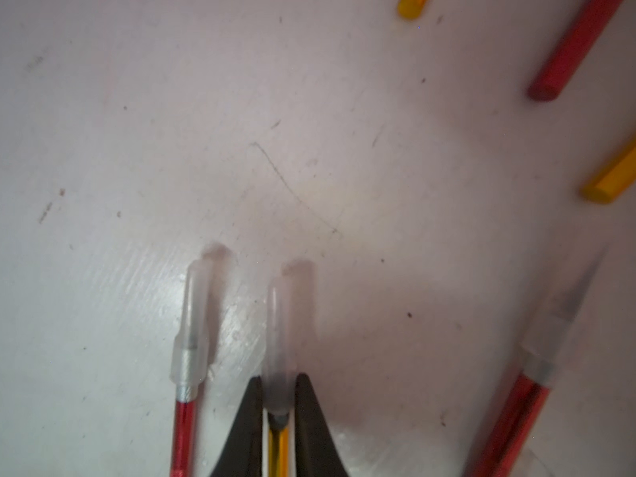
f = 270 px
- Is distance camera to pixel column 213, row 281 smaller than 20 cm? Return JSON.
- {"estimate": true}
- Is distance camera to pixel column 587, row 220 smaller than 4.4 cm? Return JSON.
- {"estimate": false}
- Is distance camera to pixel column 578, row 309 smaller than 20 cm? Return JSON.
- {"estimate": true}
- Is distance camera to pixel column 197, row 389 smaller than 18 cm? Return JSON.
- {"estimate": true}
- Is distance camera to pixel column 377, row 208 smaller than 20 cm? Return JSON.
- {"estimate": true}
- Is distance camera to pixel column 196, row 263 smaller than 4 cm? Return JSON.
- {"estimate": false}
